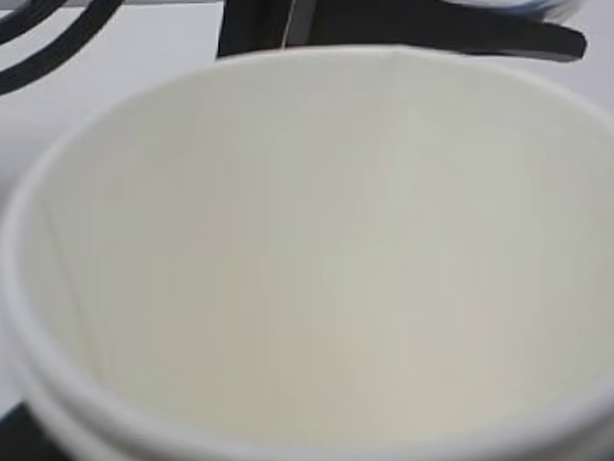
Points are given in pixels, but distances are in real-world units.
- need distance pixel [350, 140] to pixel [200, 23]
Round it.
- around 54 centimetres
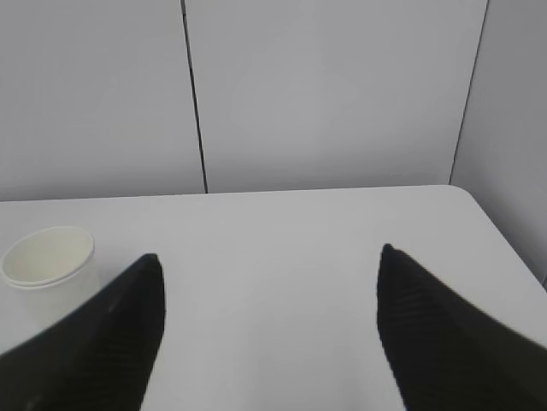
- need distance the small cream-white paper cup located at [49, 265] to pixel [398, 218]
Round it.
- around 39 centimetres
